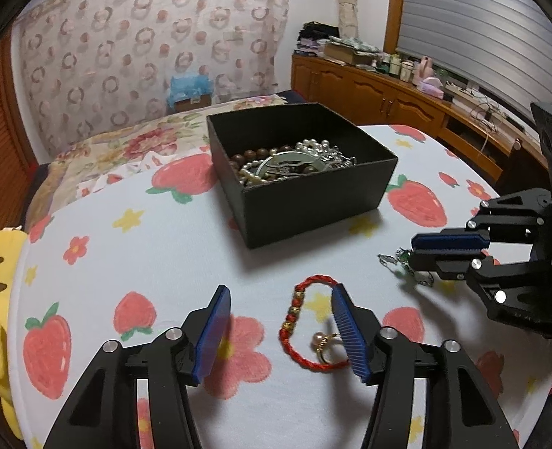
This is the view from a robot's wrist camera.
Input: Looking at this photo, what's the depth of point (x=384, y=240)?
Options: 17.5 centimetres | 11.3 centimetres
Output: 17.5 centimetres
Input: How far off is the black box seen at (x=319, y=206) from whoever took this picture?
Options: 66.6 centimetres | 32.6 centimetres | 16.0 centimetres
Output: 16.0 centimetres
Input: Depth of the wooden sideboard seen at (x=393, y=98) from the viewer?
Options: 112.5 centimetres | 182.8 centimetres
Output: 112.5 centimetres
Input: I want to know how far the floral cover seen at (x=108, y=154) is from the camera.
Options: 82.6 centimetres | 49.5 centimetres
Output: 82.6 centimetres
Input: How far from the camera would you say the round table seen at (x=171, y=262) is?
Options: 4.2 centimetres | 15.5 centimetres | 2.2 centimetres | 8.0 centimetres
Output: 15.5 centimetres
